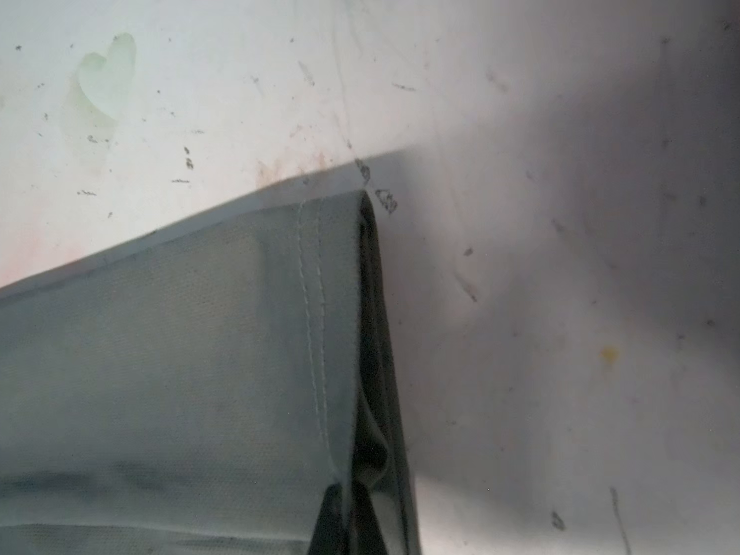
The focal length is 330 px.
Which half of the photo should I crop off to keep the pale green heart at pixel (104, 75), left or right?
[A] left [B] right
=> [B]
With columns numbered from the left edge, is the column shift that would bring the pale green heart to the centre negative or positive?
[A] negative [B] positive
=> [B]
